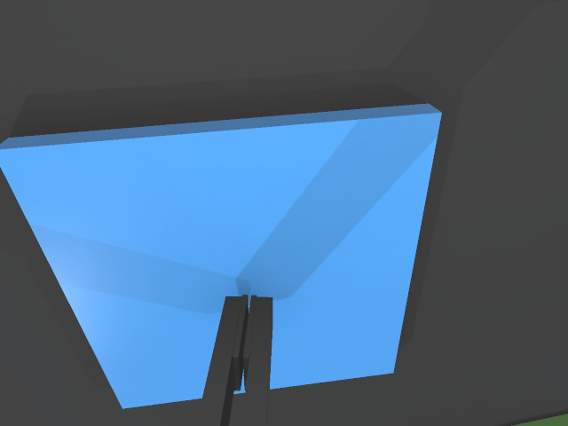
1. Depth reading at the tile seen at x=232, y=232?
10.1 centimetres
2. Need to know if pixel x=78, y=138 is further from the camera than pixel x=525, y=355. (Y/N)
N
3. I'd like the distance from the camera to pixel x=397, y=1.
8.2 centimetres
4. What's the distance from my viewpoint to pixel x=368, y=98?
9.3 centimetres
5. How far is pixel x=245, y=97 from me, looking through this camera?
8.9 centimetres
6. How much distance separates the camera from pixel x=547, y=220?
12.1 centimetres
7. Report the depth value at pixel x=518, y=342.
15.6 centimetres
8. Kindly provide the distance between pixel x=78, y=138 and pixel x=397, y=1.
7.7 centimetres
